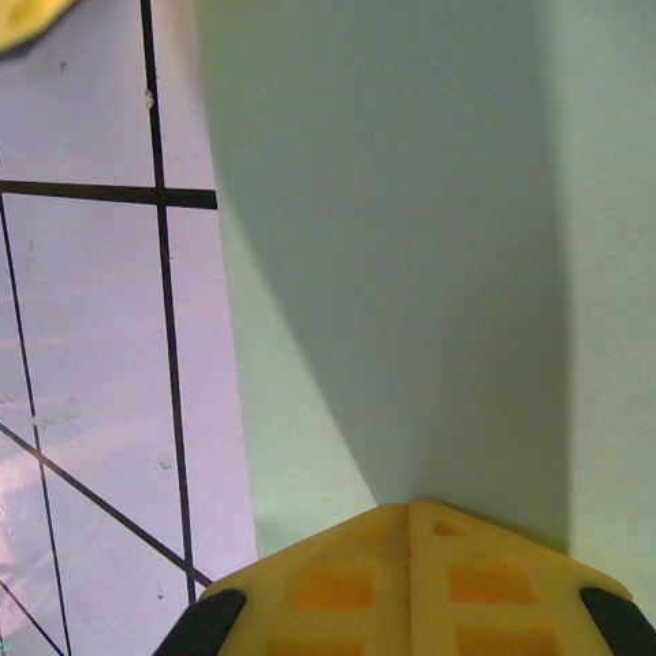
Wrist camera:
Q1. from the fingertips, is the paper seen at x=371, y=205 under 3 cm away
A1. no

